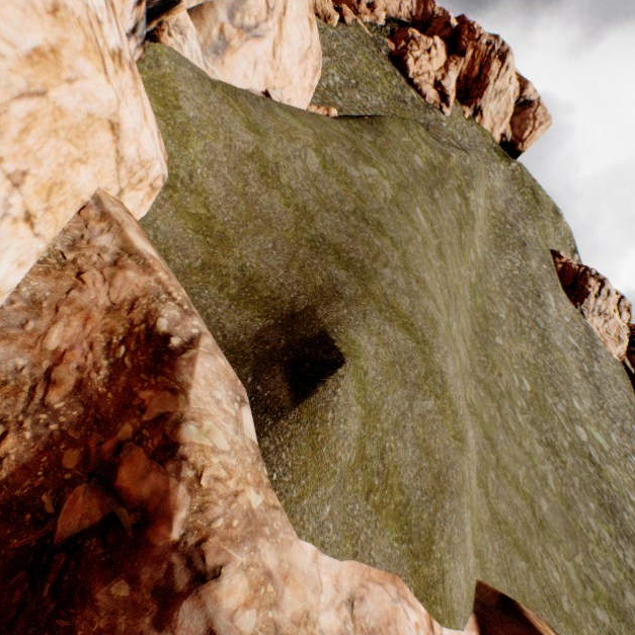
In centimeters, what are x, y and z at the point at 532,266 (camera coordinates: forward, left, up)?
(3804, -2502, 590)

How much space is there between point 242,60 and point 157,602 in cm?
1742

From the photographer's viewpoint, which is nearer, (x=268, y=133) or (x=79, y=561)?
(x=79, y=561)

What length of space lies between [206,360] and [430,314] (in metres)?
8.50

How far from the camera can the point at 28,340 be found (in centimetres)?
502

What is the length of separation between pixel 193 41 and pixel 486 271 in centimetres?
2576

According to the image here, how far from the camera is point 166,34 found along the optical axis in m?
9.74

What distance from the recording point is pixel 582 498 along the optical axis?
18.6 m

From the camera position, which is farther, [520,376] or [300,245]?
[520,376]

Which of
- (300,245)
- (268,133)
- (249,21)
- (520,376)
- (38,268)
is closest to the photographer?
(38,268)

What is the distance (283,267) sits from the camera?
9455 millimetres

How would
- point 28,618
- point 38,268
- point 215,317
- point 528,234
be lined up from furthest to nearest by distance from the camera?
point 528,234 > point 215,317 > point 38,268 > point 28,618

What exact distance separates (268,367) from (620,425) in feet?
120

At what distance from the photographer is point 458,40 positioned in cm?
5256

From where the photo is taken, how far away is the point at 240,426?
5774mm

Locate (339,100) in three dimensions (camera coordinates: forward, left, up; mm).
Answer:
(33622, -2278, 22440)

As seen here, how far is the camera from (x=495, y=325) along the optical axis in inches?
949

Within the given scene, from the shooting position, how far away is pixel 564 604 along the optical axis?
12.5m

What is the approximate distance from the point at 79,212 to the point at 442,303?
1365 cm

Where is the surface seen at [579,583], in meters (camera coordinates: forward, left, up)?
(14.02, -11.27, -11.46)

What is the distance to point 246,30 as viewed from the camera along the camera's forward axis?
13175 millimetres

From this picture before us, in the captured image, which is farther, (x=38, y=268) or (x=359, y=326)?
(x=359, y=326)

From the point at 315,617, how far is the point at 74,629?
127 inches
